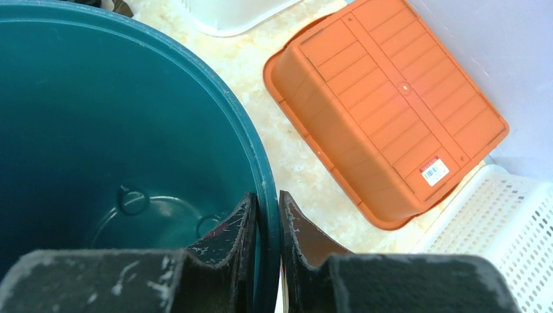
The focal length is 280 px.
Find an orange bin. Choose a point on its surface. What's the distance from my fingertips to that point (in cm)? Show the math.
Where the fingertips would meet: at (269, 197), depth ≈ 14.9 cm
Orange bin: at (394, 117), depth ≈ 41.6 cm
Ahead = object depth - fingertip depth = 41.6 - 14.9 = 26.7 cm
Right of the fingertips ≈ 17.9 cm
Down from the fingertips ≈ -8.1 cm
Straight-line distance = sqrt(ahead^2 + right^2 + down^2) = sqrt(26.7^2 + 17.9^2 + (-8.1)^2) = 33.1 cm
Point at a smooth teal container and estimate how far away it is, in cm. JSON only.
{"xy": [127, 130], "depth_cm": 21.6}
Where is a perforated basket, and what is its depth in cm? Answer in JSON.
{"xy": [494, 224], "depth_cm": 43.7}
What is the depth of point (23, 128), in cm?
19.3
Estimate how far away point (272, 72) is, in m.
0.50
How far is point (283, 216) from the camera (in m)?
0.11
